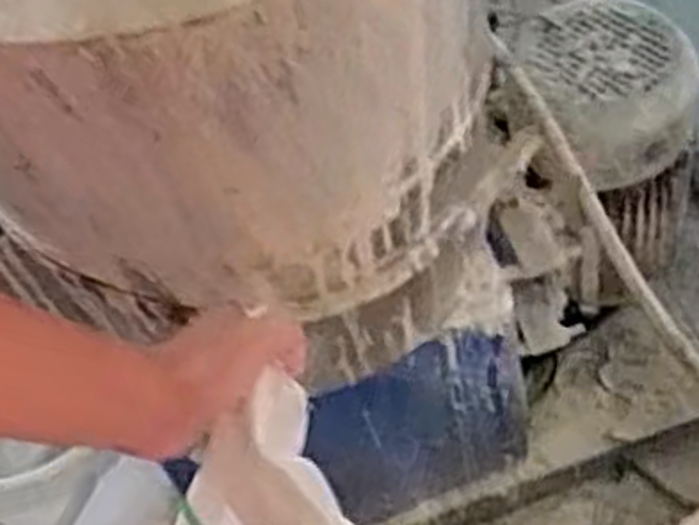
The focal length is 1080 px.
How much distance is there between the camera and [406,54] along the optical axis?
27.42 inches

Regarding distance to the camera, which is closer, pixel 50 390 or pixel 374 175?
pixel 50 390

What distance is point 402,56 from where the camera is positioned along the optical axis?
0.694 meters

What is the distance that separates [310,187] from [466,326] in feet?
1.068

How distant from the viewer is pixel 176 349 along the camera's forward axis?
586 millimetres

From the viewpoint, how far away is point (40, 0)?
61.5 cm

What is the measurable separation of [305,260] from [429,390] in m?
0.323

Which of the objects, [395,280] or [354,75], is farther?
[395,280]

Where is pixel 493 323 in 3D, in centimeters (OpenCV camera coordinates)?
(13.7, 5.8, 102.3)

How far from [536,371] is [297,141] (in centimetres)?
67.0

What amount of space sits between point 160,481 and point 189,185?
0.478 meters

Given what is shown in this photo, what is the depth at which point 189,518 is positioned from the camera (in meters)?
0.662

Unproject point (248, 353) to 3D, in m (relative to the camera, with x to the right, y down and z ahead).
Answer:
(-0.054, 0.049, 0.611)

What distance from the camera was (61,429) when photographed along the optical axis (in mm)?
538

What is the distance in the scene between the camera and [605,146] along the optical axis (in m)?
1.015

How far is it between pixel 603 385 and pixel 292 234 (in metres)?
0.641

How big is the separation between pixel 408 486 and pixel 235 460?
1.943 ft

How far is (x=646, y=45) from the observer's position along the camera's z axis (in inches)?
40.85

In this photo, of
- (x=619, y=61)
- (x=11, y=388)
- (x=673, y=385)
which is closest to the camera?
(x=11, y=388)

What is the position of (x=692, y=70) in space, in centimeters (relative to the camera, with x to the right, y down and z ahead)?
(33.2, -18.6, 100.6)

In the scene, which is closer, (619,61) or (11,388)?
(11,388)

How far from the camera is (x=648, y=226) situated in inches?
45.26

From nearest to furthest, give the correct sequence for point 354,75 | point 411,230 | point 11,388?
1. point 11,388
2. point 354,75
3. point 411,230
